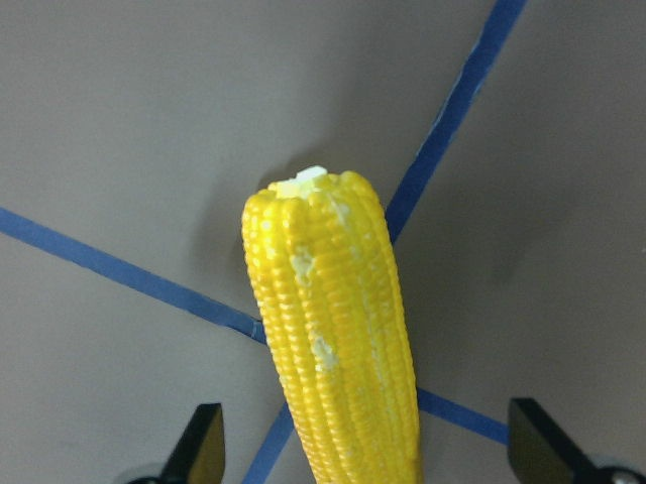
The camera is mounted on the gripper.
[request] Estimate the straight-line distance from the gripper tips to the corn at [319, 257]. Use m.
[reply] I'd put it at 0.055 m.
